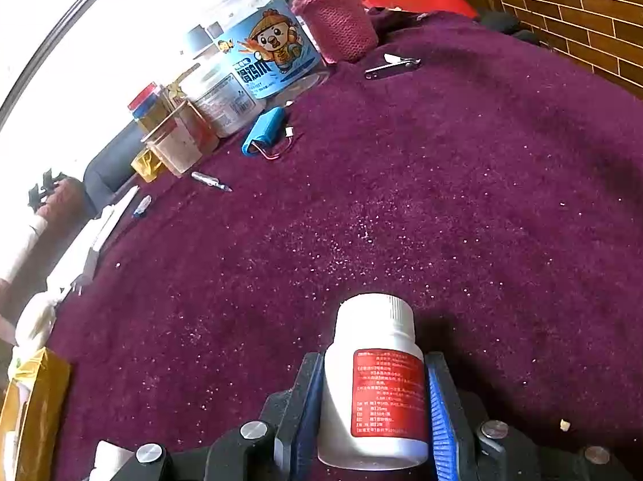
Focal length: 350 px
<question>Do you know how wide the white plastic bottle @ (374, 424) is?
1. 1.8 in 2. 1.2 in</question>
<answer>2. 1.2 in</answer>
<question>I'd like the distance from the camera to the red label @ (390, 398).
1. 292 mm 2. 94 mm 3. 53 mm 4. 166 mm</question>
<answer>2. 94 mm</answer>
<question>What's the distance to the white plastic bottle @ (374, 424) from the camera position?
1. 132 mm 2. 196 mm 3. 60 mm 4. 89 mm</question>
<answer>4. 89 mm</answer>
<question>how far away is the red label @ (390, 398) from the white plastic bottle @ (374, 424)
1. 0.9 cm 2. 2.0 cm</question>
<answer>1. 0.9 cm</answer>
